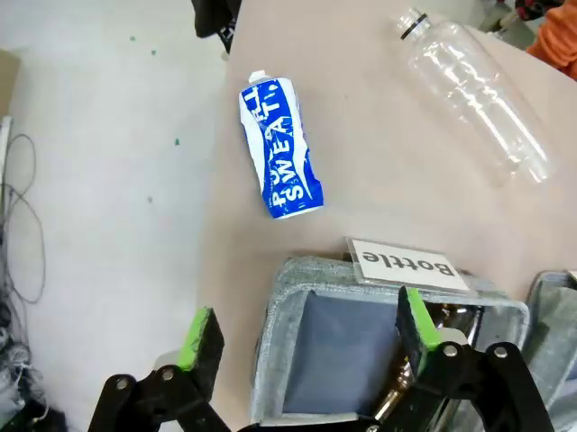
closer to viewer the tan table at (379, 189) vs the spot at (8, 249) = the tan table at (379, 189)
closer to viewer the spot at (187, 53) vs the spot at (433, 64) = the spot at (433, 64)
the spot at (341, 246) distance from lens = 33.6 cm
the spot at (402, 121) z distance from camera = 32.9 cm
the spot at (380, 184) depth estimate = 33.3 cm
the spot at (555, 211) distance to camera = 35.0 cm
